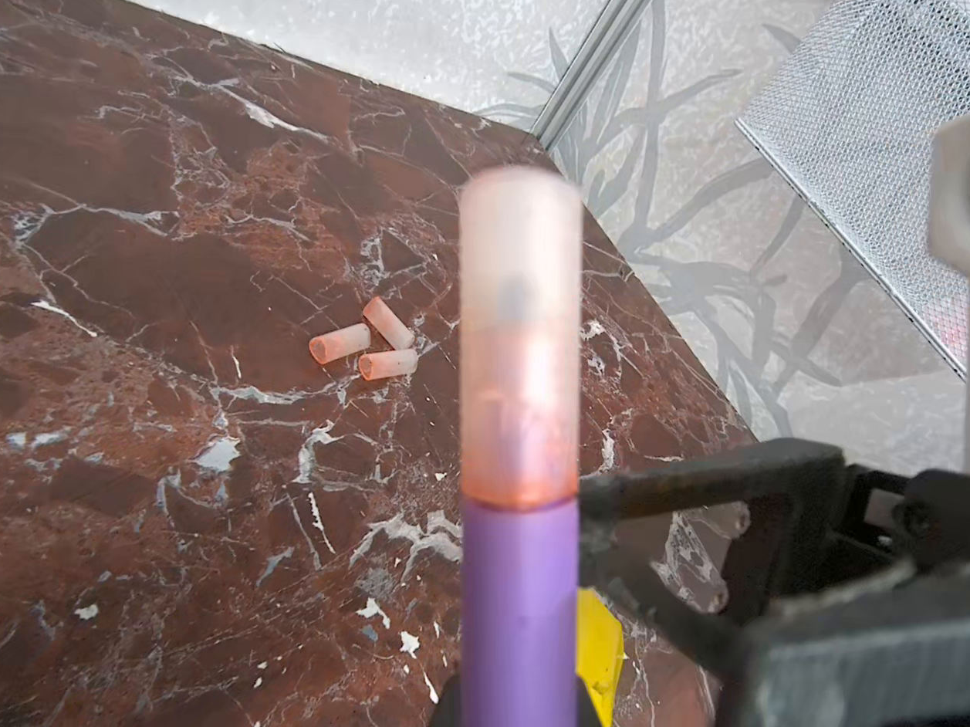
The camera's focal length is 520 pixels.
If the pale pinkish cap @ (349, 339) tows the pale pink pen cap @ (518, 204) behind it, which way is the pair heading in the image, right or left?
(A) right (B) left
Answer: (B) left
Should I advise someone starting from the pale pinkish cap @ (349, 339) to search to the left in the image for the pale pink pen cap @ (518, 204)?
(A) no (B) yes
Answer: (A) no
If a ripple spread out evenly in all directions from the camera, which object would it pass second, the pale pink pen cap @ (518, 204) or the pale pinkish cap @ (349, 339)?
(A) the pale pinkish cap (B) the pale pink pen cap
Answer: (A) the pale pinkish cap
